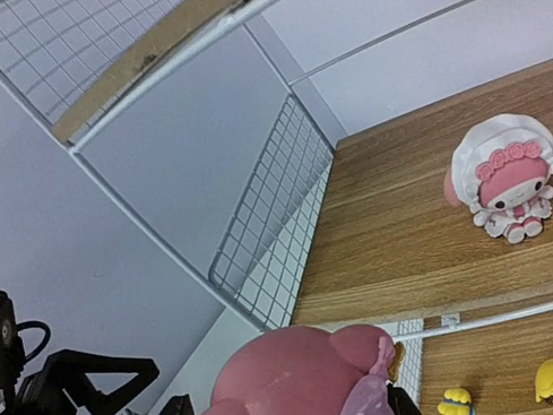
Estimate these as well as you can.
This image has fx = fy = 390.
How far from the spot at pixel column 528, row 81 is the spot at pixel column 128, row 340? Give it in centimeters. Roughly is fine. Looks like 66 cm.
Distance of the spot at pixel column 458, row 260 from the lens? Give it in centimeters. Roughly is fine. Roughly 18 cm from the viewpoint.
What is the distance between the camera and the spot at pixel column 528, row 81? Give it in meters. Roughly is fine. Close to 0.23 m.
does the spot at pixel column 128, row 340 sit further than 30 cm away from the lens Yes
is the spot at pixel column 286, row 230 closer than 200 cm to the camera Yes
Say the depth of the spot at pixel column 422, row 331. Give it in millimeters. 181 mm or so.
